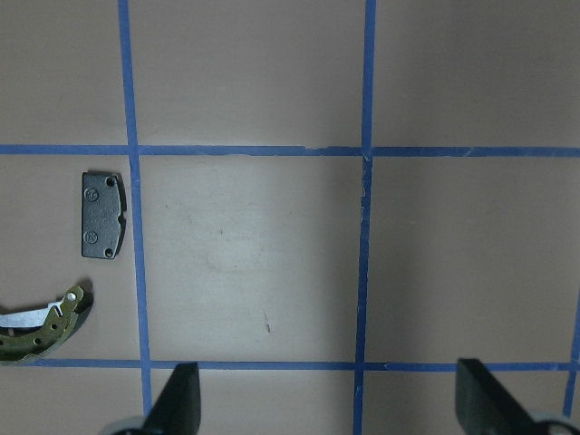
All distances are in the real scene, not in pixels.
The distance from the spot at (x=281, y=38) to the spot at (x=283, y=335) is 31 cm.
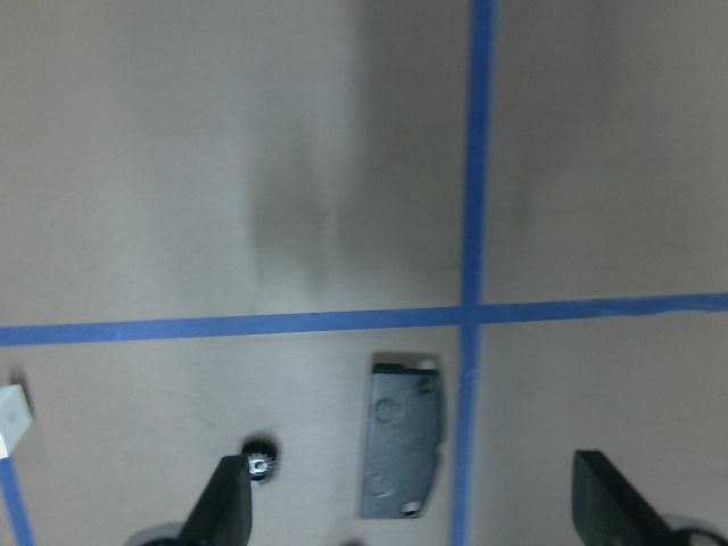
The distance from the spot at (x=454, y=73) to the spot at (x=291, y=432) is 19 cm.
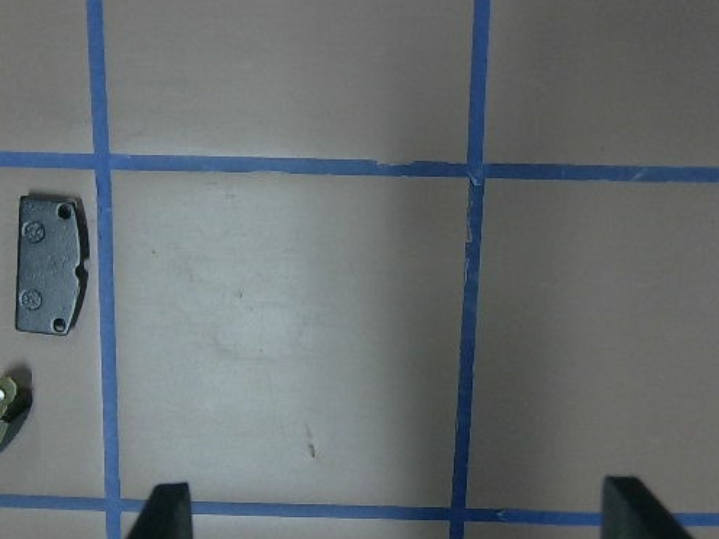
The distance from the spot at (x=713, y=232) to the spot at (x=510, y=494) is 22 cm.
